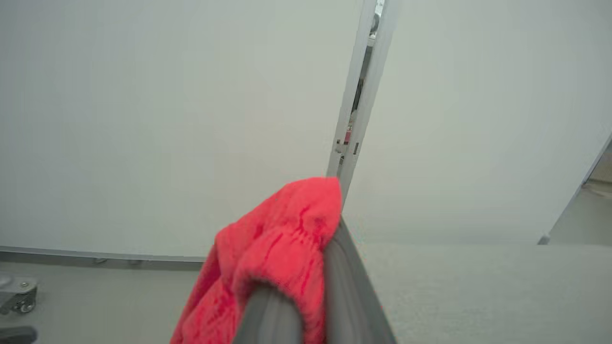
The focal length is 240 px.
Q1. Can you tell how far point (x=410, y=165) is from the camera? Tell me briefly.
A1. That's 694 mm.

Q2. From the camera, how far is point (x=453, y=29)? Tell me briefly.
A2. 559 mm from the camera.

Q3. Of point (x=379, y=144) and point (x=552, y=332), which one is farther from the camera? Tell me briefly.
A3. My answer is point (x=379, y=144).

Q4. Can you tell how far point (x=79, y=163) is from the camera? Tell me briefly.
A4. The camera is 547 mm from point (x=79, y=163).

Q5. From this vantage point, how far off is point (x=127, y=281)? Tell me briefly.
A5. Estimated at 664 mm.

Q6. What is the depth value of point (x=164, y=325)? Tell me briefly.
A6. Close to 573 mm.

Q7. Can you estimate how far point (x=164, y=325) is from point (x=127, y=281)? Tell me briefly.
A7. Best guess: 199 mm.

